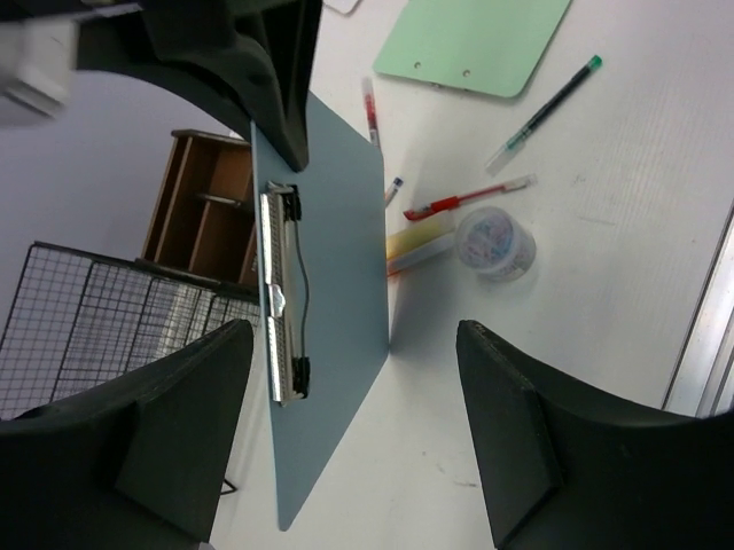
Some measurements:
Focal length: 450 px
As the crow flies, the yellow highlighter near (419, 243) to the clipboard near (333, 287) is 24 cm.
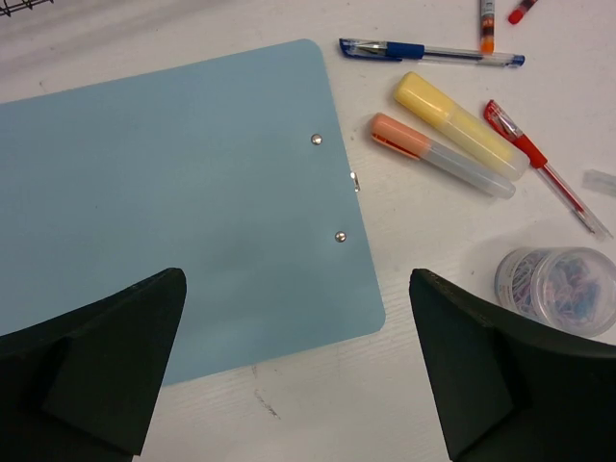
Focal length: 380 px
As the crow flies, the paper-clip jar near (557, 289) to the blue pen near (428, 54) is 20 cm.
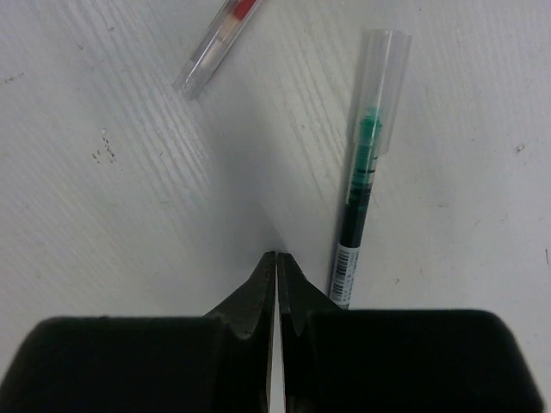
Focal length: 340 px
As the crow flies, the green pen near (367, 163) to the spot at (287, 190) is 3 cm.
